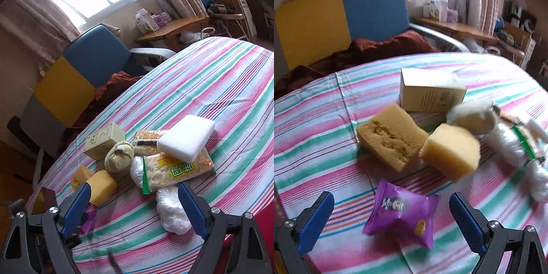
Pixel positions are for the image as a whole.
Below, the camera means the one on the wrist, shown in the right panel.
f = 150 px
A grasp on the brown sponge near column 392, row 140 requires a jaw opening of about 7.0 centimetres.
The straight-line distance between the maroon cloth near column 368, row 52 and the yellow sponge near column 451, row 152 is 50.5 centimetres.
